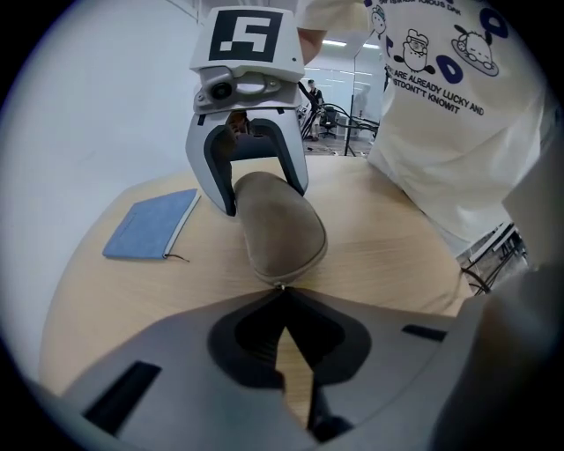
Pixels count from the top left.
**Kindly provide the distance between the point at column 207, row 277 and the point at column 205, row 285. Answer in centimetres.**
Approx. 1.0 cm

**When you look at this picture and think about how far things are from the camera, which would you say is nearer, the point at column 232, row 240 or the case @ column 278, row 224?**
The case @ column 278, row 224

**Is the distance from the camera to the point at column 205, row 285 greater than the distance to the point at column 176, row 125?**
No

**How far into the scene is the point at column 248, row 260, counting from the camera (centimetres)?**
Approx. 14.5 cm

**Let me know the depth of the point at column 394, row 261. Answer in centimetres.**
Approx. 12.7 cm

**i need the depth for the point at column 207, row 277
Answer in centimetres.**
Approx. 13.2 cm

